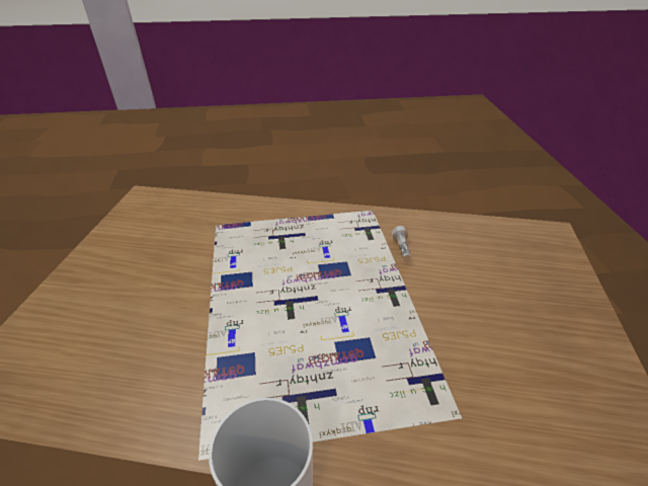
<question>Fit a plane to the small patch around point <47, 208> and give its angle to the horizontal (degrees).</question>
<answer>0</answer>
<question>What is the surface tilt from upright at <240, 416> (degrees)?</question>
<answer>1</answer>
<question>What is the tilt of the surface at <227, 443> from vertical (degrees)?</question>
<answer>1</answer>
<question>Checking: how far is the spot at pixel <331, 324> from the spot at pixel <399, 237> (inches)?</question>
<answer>5.8</answer>
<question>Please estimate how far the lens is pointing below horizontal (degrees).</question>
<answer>40</answer>
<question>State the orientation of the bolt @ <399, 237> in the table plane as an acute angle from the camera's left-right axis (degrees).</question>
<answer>88</answer>
